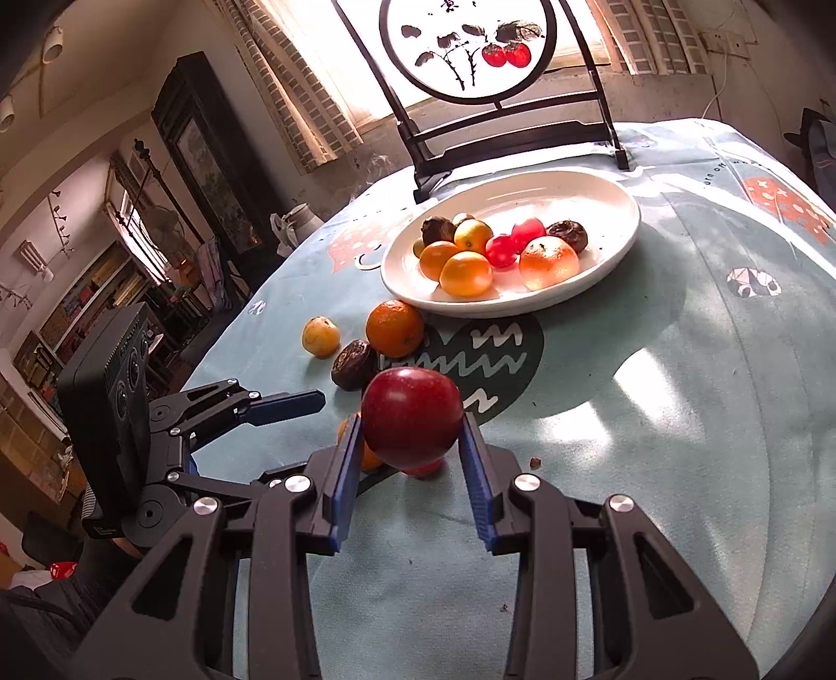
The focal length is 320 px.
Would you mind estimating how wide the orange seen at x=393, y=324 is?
Something like 4.5 centimeters.
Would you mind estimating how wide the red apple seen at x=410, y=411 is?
Something like 3.7 centimeters.
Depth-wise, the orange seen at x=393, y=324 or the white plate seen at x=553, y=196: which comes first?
The orange is in front.
